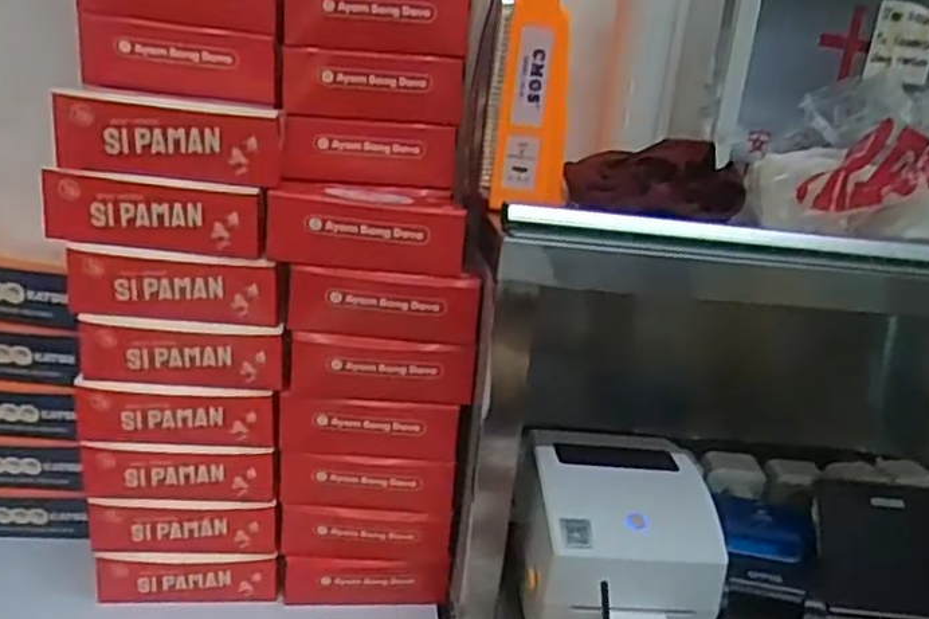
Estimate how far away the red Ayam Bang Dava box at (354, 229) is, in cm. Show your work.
Edge pixels: (266, 221), (465, 237)
Real size ≈ 18.9 cm
Size in the image = √((465 - 266)² + (237 - 221)²) = 200 px
Focal length ≈ 840 px
Distance from the camera = focal length · real size / size in the image = 840 · 18.9 / 200 = 79.4 cm
